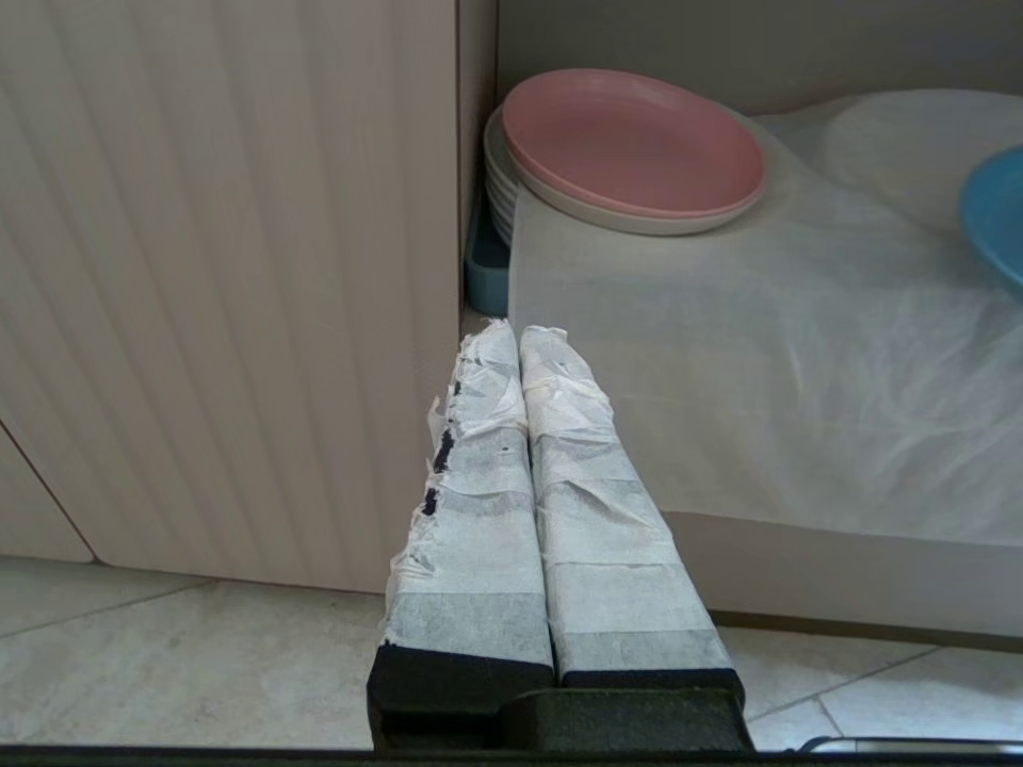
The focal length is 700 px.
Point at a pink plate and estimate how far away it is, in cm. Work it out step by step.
Location: (621, 140)
Edges: (503, 116), (763, 172)
Apparent size = √((763 − 503)² + (172 − 116)²) = 266 px
Real size ≈ 19.5 cm
Distance = focal length × real size / apparent size = 700 × 19.5 / 266 = 51.3 cm
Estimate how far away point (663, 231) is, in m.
0.462
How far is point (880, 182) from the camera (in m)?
0.516
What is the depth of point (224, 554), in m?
0.723
